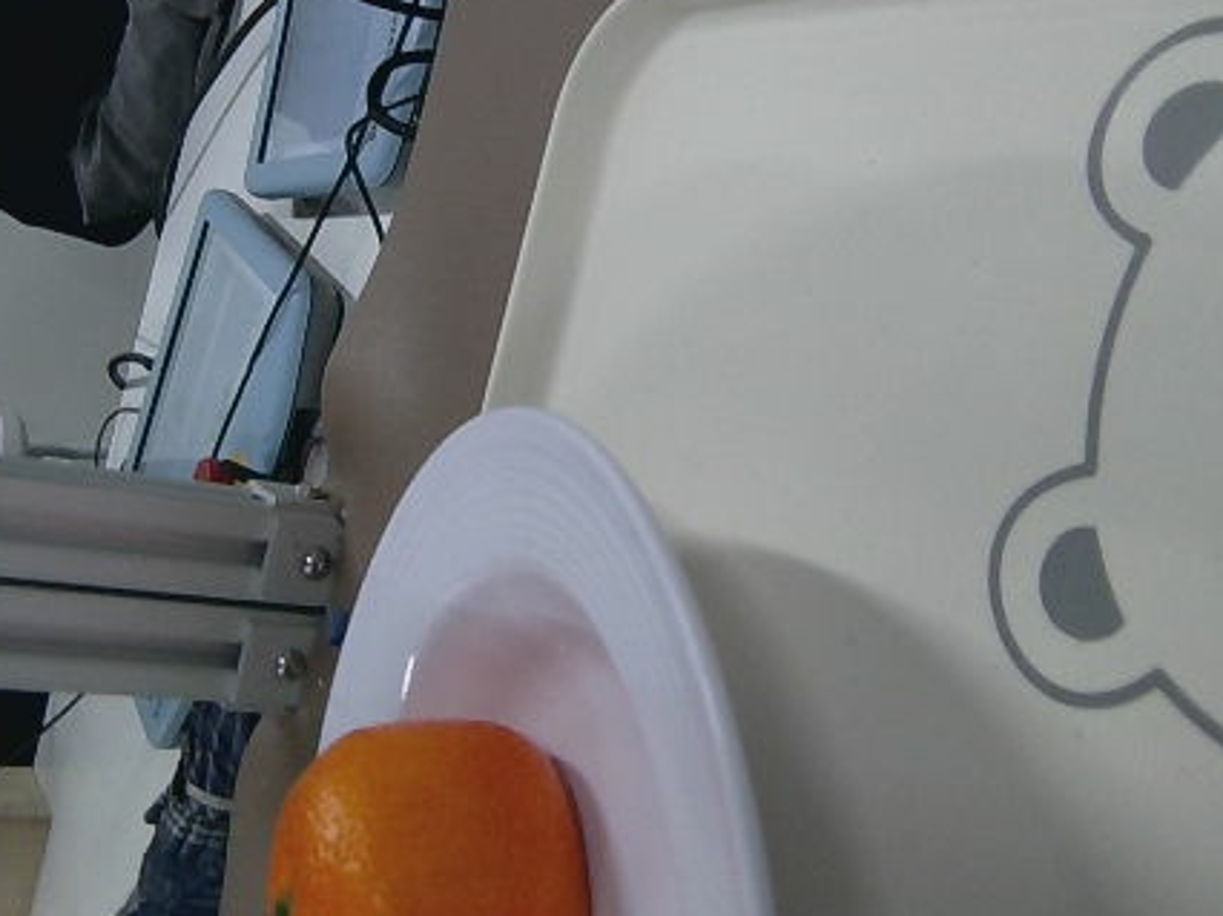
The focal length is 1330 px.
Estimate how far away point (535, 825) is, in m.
0.236
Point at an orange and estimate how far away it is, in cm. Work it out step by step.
Position in the image: (429, 848)
Opposite edges: (271, 867), (584, 867)
Span in the image = 584 - 271 = 313 px
Physical span ≈ 5.6 cm
Depth = focal length * physical span / span in the image = 1330 * 5.6 / 313 = 23.8 cm
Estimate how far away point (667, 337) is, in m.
0.300
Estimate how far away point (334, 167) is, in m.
0.713
